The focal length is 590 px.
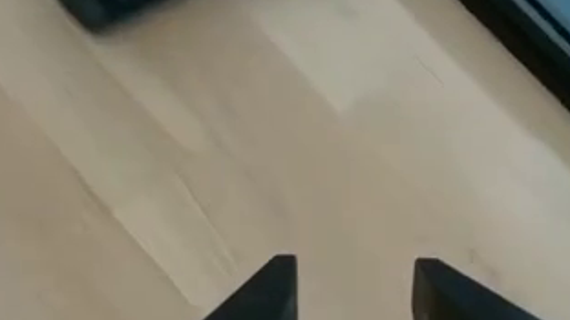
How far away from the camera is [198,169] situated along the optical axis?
20.7 cm

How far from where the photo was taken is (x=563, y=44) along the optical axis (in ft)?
0.88

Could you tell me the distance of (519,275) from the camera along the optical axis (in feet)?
0.75

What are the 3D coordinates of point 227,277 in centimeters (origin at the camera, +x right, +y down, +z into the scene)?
(-1.9, 3.8, 19.3)

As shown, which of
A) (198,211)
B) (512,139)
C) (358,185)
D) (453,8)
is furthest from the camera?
(453,8)

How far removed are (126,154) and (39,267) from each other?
0.05 metres

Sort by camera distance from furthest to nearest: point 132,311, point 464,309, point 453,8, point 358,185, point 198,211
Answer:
point 453,8 → point 358,185 → point 198,211 → point 132,311 → point 464,309

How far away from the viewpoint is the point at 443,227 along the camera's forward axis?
0.23 m

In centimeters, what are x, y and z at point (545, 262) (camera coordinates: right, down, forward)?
(10.5, 4.1, 23.4)

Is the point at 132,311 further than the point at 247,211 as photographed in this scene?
No

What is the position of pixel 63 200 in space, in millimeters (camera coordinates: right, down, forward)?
(-70, 13, 189)

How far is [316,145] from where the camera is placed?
8.92 inches

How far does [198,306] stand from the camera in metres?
0.19

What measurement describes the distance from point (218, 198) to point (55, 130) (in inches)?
2.28

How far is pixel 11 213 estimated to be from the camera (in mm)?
182

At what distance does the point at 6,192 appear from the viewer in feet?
0.60

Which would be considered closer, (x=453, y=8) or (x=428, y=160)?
(x=428, y=160)

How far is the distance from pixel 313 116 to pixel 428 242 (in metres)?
0.07

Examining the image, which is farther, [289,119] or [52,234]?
[289,119]

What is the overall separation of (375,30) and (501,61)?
65 millimetres

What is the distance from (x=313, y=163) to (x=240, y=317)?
5.63 inches

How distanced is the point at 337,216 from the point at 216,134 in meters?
0.05

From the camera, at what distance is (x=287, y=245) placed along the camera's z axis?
0.670 feet
